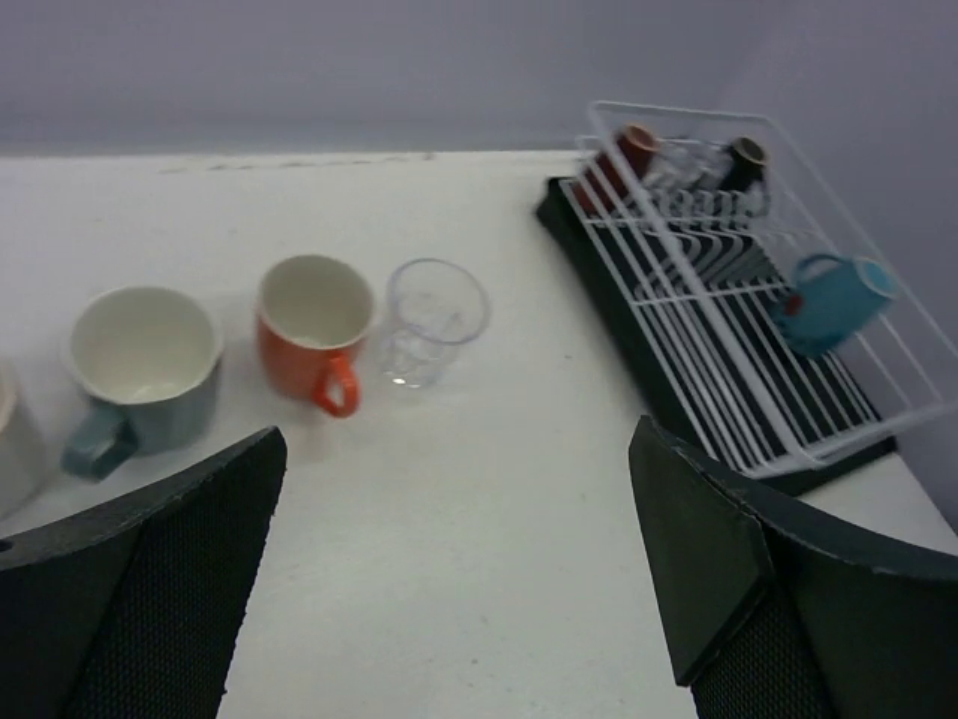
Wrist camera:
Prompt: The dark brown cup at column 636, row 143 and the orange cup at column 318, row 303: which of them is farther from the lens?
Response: The dark brown cup

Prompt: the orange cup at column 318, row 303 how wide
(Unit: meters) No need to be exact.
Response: Approx. 0.07 meters

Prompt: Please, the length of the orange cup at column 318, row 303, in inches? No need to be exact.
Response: Approx. 4 inches

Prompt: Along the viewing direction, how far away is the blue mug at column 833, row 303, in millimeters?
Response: Approx. 612 millimeters

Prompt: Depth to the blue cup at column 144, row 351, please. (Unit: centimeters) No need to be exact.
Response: Approx. 35 centimeters

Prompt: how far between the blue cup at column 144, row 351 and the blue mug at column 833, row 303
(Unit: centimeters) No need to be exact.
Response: Approx. 63 centimeters

